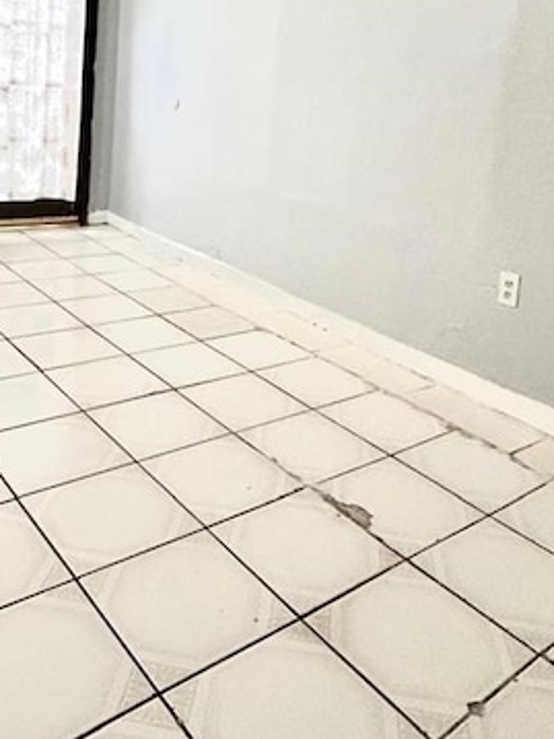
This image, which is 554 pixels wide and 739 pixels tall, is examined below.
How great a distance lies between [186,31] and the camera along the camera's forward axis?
3501 millimetres

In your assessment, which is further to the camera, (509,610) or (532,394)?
(532,394)

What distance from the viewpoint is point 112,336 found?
2.77 metres

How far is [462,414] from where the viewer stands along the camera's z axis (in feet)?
8.07

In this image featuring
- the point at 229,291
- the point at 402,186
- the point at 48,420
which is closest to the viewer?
the point at 48,420

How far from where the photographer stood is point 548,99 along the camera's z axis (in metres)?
2.12

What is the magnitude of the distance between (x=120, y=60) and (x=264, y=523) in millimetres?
3412

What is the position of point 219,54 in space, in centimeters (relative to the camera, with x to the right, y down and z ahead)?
(-30, -168, 332)

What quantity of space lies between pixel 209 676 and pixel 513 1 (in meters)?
2.13

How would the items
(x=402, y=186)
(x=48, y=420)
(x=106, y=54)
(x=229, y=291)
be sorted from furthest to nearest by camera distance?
(x=106, y=54), (x=229, y=291), (x=402, y=186), (x=48, y=420)

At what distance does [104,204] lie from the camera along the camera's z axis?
4494mm

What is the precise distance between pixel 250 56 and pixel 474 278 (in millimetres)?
1615

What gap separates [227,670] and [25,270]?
2.61 m

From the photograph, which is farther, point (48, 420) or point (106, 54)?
point (106, 54)

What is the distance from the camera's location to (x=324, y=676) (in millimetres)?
1396

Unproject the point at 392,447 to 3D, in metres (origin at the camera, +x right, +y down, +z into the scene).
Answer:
(0.35, 0.20, 2.20)

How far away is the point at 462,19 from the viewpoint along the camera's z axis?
89.4 inches

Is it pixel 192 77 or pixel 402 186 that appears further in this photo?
pixel 192 77

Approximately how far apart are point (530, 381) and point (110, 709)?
168 centimetres

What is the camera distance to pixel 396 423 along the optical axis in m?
2.35

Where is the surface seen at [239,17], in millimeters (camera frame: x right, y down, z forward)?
(-185, -1794, 3146)

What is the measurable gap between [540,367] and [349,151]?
115 cm

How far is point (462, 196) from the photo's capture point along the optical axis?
2.44m
